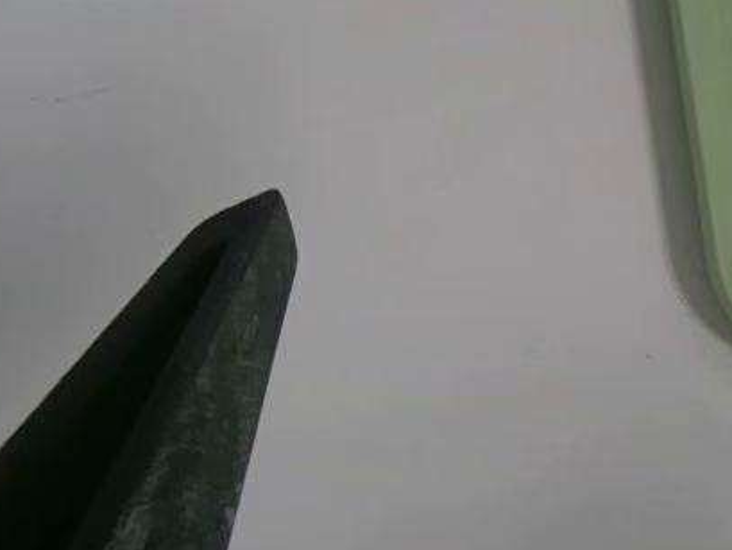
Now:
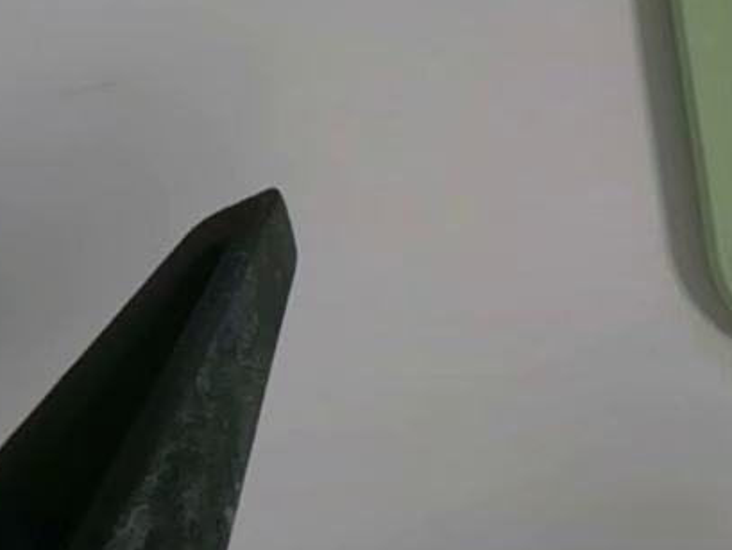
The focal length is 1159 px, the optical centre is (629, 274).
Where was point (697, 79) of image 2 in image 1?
[696, 84]
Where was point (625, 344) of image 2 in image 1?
[624, 349]
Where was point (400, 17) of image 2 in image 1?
[399, 21]
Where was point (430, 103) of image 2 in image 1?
[429, 107]
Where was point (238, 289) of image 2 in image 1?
on the gripper
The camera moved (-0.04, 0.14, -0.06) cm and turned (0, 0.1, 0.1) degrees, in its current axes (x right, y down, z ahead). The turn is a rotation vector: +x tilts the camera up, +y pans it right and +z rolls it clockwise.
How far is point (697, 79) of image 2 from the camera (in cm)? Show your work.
Match in image 1: (696, 84)
Lens distortion: small
Without the rotation = (696, 84) rotated by (0, -0.1, -0.1) degrees = (694, 84)
Disparity in y = 84 - 79 = 5 px, too small to triangulate
Estimated depth ~ 31.1 cm
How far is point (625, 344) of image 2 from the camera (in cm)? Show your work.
Match in image 1: (624, 349)
Lens distortion: small
Without the rotation = (624, 349) rotated by (0, -0.1, -0.1) degrees = (622, 349)
Disparity in y = 349 - 344 = 5 px, too small to triangulate
Estimated depth ~ 30.6 cm
